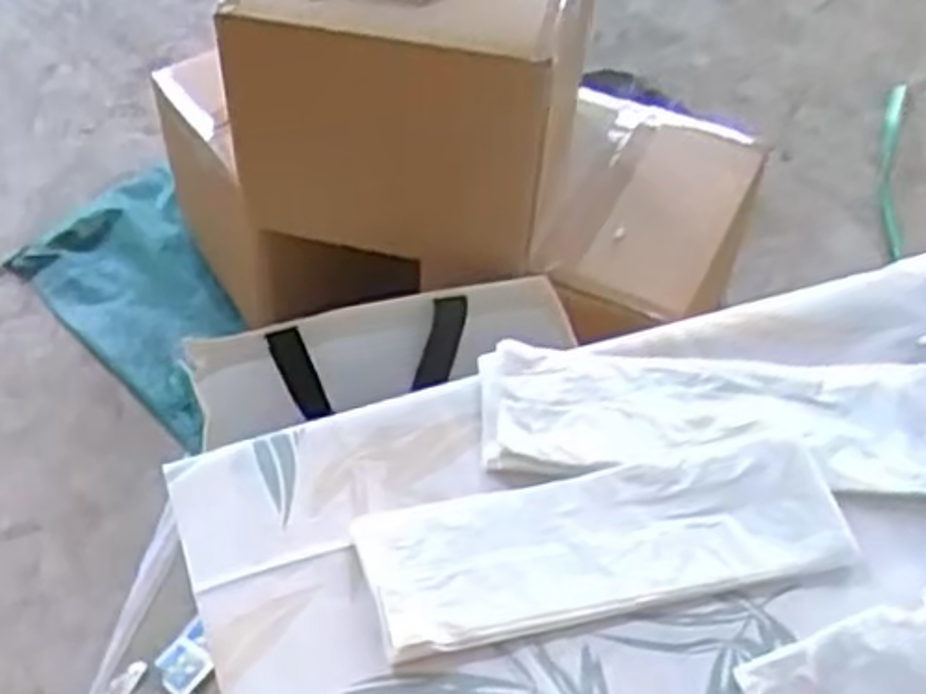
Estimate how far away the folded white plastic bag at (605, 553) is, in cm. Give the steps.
Edges: (372, 598), (836, 499)
Physical size: about 25.5 cm
Apparent size = sqrt((836 - 372)^2 + (598 - 499)^2) = 474 px
Focal length: about 1130 px
Distance from the camera = focal length * physical size / apparent size = 1130 * 25.5 / 474 = 60.8 cm
